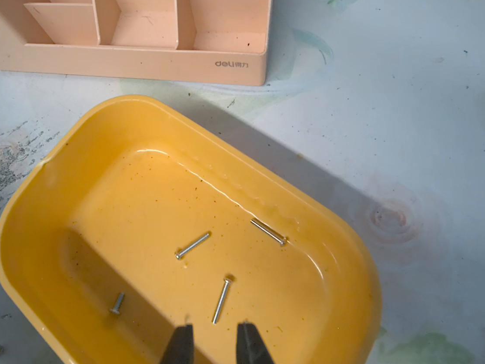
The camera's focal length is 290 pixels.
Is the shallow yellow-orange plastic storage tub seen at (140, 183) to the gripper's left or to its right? left
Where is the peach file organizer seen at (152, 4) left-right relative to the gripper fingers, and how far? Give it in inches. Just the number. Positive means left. 2.4
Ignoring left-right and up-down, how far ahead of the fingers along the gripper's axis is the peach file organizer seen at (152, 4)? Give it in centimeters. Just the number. 28.8
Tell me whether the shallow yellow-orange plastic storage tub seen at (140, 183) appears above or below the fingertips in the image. above
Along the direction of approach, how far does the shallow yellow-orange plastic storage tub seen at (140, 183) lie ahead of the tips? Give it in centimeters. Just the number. 18.5
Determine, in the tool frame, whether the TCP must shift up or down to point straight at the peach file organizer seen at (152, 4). up
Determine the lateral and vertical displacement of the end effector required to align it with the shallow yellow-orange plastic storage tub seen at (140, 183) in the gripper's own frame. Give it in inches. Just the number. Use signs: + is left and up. [2.6, -2.0]
